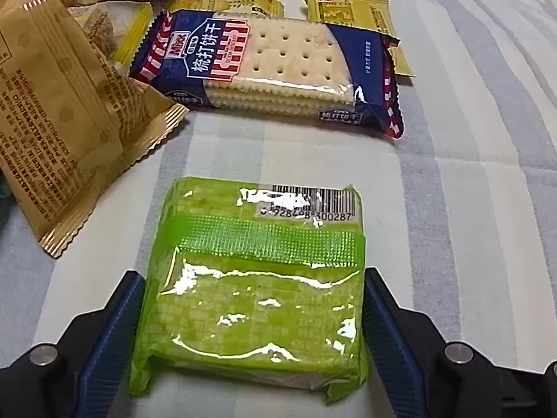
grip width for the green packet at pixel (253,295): 0.060 m
